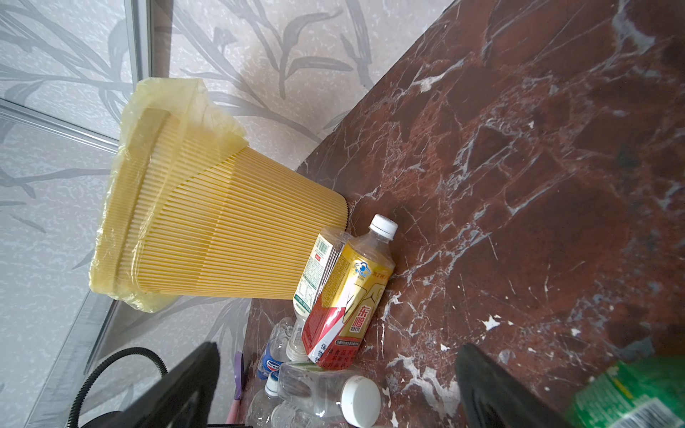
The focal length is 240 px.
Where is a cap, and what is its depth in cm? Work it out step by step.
Position in the image: (360, 400)
Edges: (341, 397), (381, 405)
Size in pixels = sqrt((381 - 341)^2 + (405 - 397)^2) = 41 px
Real size: about 4.4 cm
Depth = focal length * real size / size in pixels = 240 * 4.4 / 41 = 25.8 cm
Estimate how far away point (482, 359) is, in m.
0.079
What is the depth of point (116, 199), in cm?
24.9
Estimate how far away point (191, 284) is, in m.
0.321
